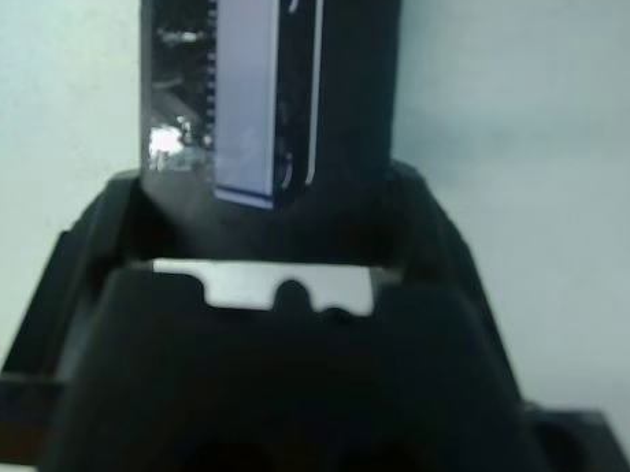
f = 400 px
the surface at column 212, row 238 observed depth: 97 mm
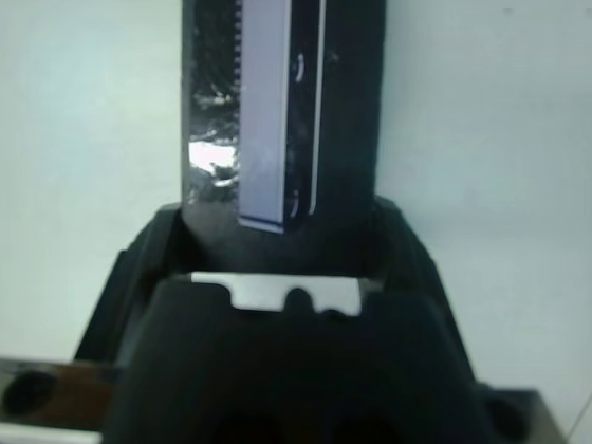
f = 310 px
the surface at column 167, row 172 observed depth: 145 mm
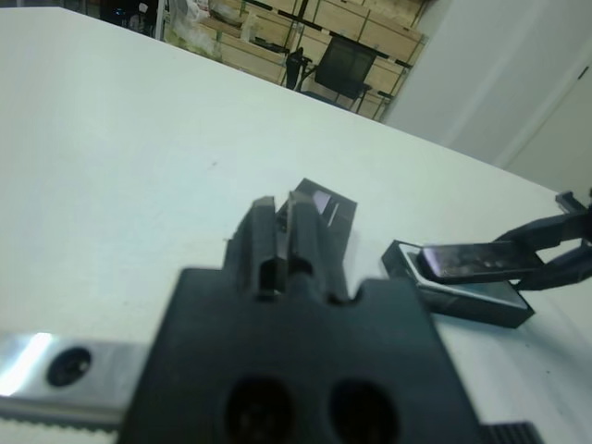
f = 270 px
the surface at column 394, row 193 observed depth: 362 mm
